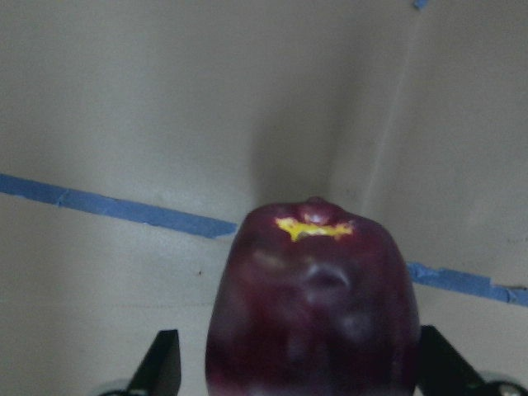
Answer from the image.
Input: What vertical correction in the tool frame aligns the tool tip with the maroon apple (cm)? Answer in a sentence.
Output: In the gripper's frame, the maroon apple sits relative to its pointing line, up or down, at 2.4 cm up.
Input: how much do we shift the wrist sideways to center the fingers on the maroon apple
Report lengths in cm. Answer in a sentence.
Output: Laterally, the maroon apple lies away from the gripper tips by 0.4 cm right.
